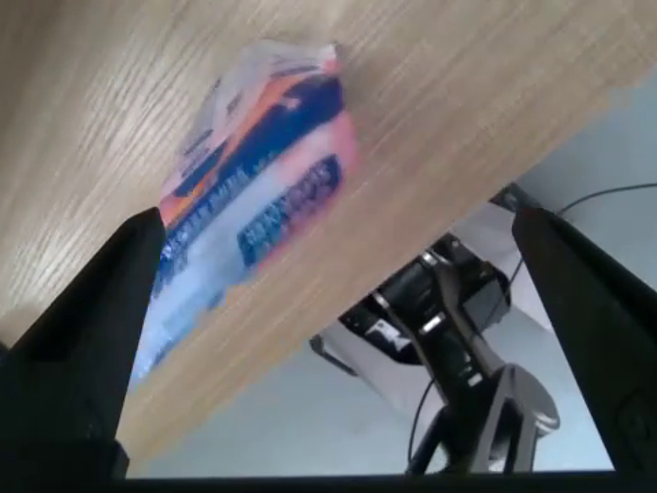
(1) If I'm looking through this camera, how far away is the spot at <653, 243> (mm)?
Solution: It's roughly 1058 millimeters from the lens.
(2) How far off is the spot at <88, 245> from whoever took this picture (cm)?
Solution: Roughly 35.1 centimeters.
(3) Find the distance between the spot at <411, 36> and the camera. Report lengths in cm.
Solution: Its depth is about 25.4 centimeters.
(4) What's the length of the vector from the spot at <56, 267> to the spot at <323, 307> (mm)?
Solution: About 230 millimeters apart.
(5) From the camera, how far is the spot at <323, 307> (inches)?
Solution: I'd estimate 13.9 inches.
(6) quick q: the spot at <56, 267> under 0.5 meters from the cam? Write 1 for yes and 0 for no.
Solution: 1
